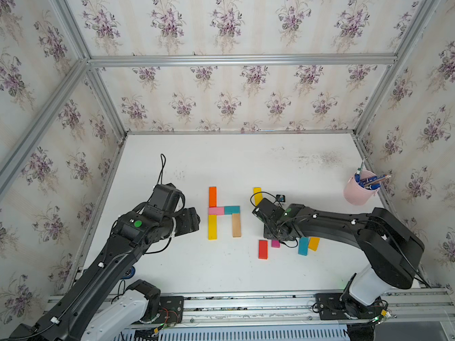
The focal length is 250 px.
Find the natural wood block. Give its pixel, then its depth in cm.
(237, 220), 92.5 cm
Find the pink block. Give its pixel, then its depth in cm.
(212, 210), 96.1 cm
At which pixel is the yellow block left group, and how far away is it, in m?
(212, 219), 0.933 m
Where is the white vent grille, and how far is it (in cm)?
(119, 336), 70.3 cm
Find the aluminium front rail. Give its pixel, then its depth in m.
(407, 306), 0.772 m
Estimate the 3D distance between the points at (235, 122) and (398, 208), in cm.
79.8
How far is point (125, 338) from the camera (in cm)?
70.4
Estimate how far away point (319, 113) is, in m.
1.208
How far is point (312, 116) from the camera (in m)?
1.216
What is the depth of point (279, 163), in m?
1.133
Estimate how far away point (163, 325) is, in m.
0.695
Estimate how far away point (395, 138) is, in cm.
102.8
